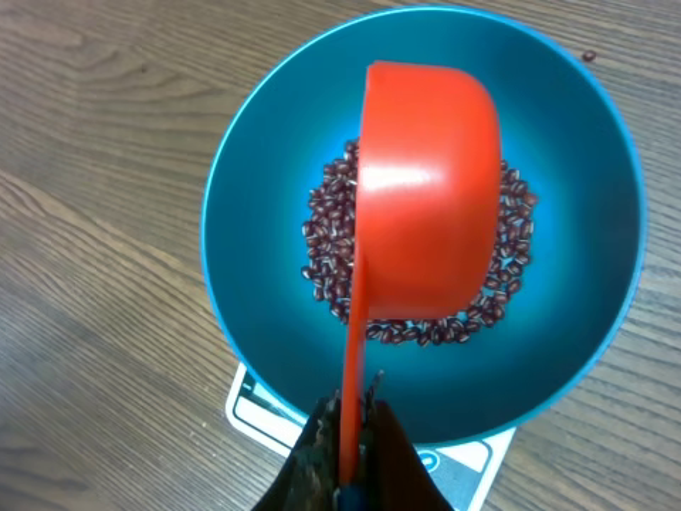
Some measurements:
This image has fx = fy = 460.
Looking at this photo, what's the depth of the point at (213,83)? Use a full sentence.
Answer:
The point at (213,83) sits 32.6 cm from the camera.
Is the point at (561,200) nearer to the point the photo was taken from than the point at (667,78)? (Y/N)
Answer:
Y
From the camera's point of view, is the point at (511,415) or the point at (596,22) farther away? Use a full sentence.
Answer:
Looking at the point at (596,22) and the point at (511,415), the one further back is the point at (596,22).
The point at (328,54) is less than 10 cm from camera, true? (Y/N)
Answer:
N
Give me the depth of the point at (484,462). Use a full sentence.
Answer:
The point at (484,462) is at a depth of 22.6 cm.
